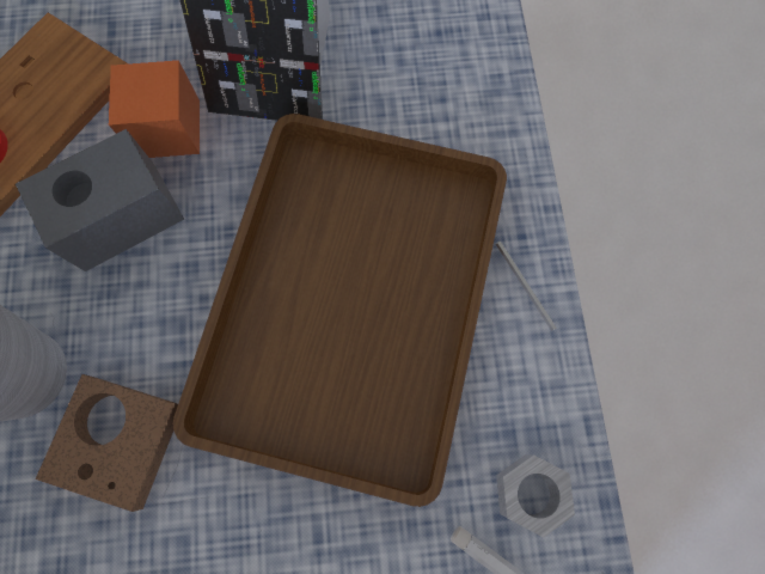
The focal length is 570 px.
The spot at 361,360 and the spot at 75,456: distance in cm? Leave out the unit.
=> 17.6
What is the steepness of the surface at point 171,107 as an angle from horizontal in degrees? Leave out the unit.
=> 0
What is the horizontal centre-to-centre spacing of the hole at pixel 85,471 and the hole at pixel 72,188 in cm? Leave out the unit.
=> 16.5
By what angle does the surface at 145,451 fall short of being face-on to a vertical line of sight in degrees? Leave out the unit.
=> 0
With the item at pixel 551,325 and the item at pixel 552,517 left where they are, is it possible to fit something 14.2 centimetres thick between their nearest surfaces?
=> No
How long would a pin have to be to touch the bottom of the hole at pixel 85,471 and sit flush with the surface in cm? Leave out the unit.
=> 0.7
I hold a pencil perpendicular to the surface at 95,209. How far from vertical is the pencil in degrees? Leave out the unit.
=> 0
